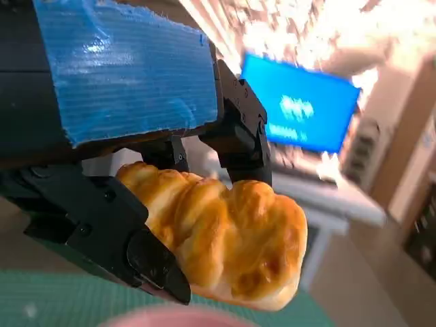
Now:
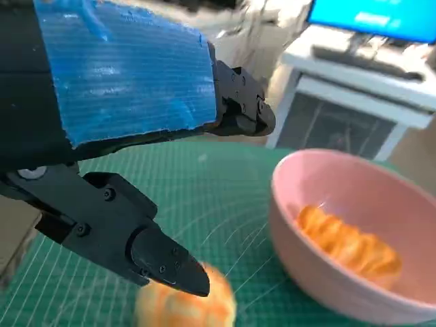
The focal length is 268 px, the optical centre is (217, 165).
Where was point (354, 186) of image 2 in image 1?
out of view
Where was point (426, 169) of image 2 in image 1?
[362, 267]
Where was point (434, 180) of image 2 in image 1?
[371, 279]
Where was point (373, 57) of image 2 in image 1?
[291, 164]
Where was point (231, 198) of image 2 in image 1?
out of view
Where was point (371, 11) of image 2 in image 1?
[282, 126]
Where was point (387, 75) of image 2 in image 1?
[304, 180]
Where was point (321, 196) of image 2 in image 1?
out of view
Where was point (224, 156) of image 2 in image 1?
[79, 296]
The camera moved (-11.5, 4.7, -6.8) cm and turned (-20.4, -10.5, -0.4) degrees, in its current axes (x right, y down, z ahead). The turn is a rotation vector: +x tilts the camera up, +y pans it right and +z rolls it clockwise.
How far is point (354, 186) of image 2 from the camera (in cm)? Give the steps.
In image 1: out of view, so can't triangulate
Estimated depth ≈ 32.8 cm
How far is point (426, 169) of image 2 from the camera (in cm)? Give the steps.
In image 1: (362, 267)
Lens distortion: small
Corrected for the turn = (362, 267) rotated by (20.4, 10.5, 0.4) degrees = (419, 174)
Shift in x = 419 − 426 = -7 px, too small to triangulate
Estimated depth ≈ 206.4 cm
